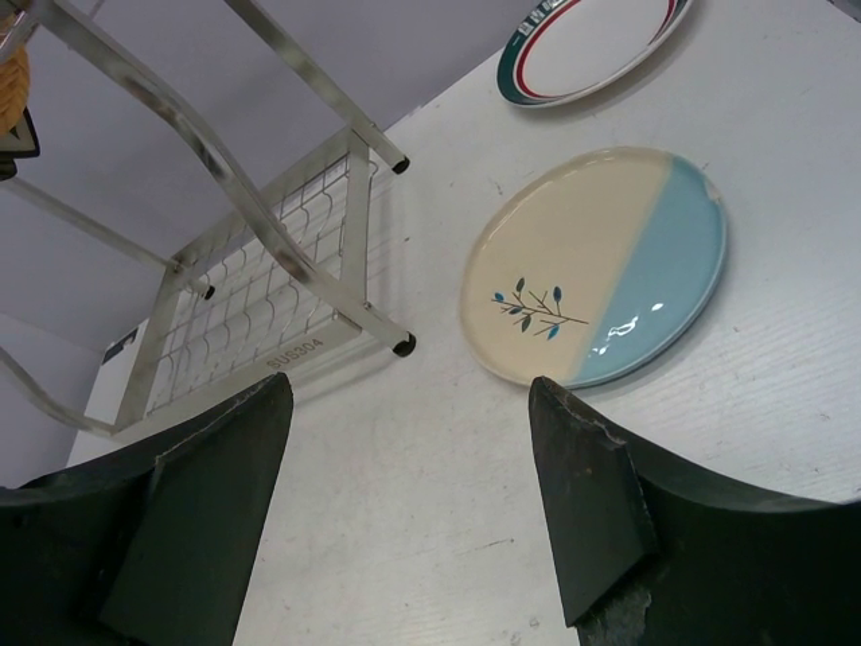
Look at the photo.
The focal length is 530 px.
[request] how much do we shift the wrist sideways to center the fingers on the round cream-and-blue plate at [599, 263]
Answer in a sentence.
[reply] The TCP must translate sideways to align with the round cream-and-blue plate at [599, 263], by 127 millimetres right.
[request] how far forward along the gripper's pointing direction is the round cream-and-blue plate at [599, 263] relative to the finger tips
Answer in a sentence.
[reply] Along the tool axis, the round cream-and-blue plate at [599, 263] sits beyond the tool tip by 199 millimetres.
